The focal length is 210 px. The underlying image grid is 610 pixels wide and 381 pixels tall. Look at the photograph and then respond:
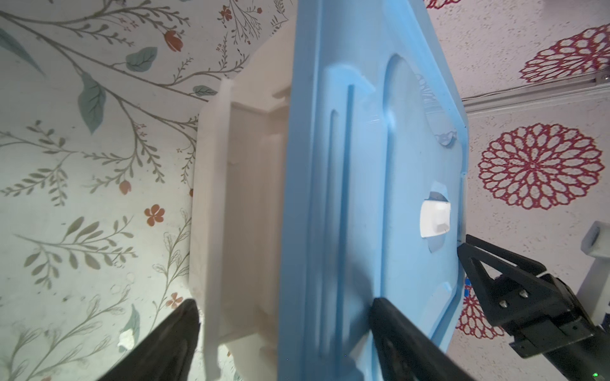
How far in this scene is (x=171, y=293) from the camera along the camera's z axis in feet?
0.661

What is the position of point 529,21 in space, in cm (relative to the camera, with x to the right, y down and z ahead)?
(44.9, -28.8, 39.5)

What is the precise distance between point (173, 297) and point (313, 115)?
0.212 m

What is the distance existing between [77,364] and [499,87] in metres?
0.929

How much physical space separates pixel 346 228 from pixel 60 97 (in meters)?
0.207

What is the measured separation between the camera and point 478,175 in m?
0.630

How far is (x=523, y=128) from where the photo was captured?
57.7cm

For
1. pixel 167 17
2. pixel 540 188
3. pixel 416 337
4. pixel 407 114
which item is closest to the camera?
pixel 416 337

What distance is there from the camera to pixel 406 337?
0.070 m

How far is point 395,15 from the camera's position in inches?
4.15

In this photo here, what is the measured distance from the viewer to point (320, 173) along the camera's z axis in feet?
0.246

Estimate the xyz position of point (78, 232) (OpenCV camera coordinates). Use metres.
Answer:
(-0.153, 0.030, 0.157)

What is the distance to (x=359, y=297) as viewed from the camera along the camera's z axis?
8.9cm

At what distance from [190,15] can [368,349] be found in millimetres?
284

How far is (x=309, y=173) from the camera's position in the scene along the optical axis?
0.073 meters

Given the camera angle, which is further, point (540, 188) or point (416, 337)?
point (540, 188)

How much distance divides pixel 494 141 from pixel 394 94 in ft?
2.455

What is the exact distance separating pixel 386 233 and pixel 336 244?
44 mm

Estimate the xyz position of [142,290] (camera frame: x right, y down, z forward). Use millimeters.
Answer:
(-125, 82, 185)

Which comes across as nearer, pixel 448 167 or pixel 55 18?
pixel 55 18

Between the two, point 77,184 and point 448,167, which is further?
point 448,167

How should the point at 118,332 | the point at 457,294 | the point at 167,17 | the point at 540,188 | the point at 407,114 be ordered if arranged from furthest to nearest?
1. the point at 540,188
2. the point at 457,294
3. the point at 167,17
4. the point at 118,332
5. the point at 407,114

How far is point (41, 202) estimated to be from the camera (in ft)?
0.472
